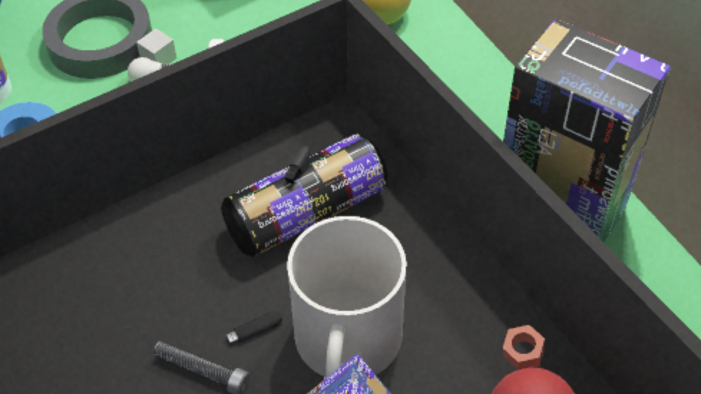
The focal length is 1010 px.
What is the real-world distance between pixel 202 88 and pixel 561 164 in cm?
29.6

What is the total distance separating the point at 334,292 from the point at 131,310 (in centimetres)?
16.2

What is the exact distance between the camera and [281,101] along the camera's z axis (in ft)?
2.958

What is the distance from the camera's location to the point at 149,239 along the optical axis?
846mm

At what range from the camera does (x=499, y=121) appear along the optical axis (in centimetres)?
92.8

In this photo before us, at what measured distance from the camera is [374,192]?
33.46 inches

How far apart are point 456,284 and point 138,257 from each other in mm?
261

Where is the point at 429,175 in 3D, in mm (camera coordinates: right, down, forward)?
(68, -19, 871)

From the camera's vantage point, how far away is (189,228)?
0.853 metres

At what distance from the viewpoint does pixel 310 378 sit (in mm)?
766

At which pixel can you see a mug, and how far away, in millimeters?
(347,281), 804 millimeters

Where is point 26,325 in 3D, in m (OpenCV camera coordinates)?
(-0.254, 0.101, 0.796)

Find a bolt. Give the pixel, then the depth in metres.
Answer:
(204,367), 0.757 metres

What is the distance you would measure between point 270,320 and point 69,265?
17.8 centimetres

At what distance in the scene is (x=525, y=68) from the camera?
0.731 meters

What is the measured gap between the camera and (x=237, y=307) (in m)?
0.805

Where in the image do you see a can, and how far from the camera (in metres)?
(304, 199), 0.813 metres
